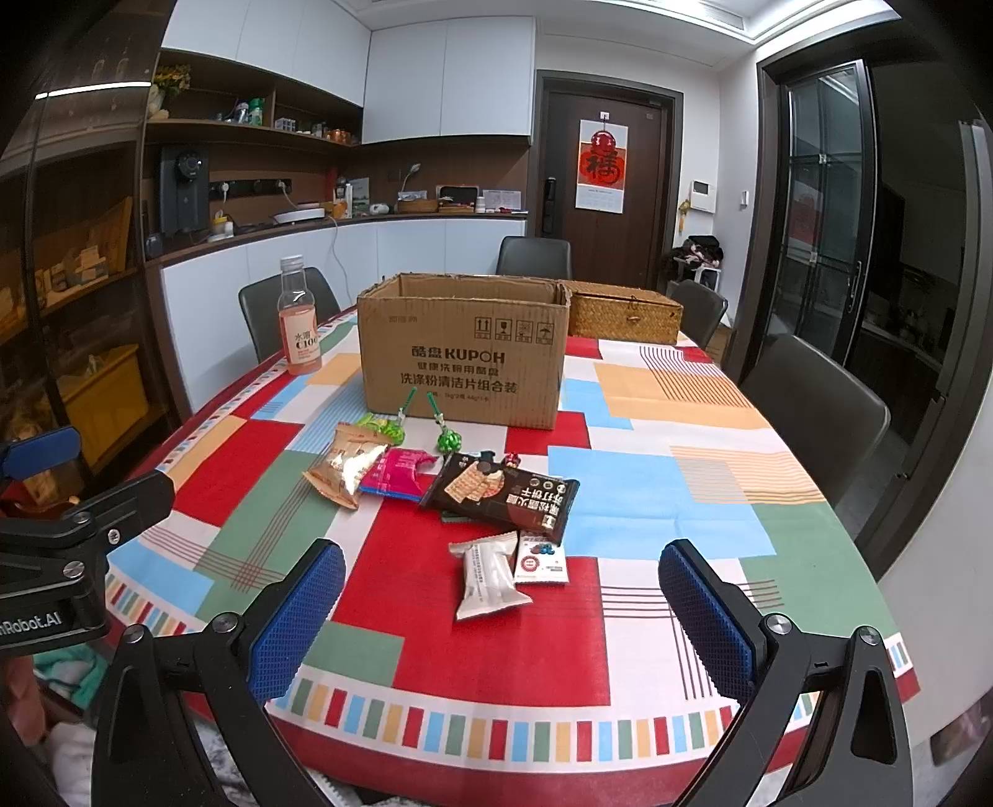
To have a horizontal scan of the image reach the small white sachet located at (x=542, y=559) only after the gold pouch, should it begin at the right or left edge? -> left
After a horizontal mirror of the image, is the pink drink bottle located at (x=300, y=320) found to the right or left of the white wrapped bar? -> right
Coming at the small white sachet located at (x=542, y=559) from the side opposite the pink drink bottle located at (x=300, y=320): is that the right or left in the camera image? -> right
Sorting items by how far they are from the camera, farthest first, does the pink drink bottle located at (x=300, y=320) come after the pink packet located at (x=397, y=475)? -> no
